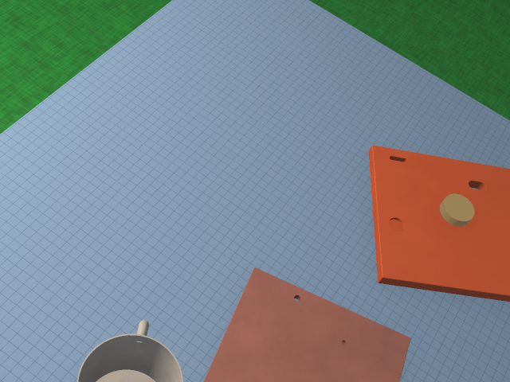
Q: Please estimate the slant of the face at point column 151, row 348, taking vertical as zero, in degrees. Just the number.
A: 2
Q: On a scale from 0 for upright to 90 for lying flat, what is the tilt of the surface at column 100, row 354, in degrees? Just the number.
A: 2
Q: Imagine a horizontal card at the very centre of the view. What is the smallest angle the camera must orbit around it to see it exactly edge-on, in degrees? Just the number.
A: 53
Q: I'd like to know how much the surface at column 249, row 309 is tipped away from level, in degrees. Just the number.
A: 0
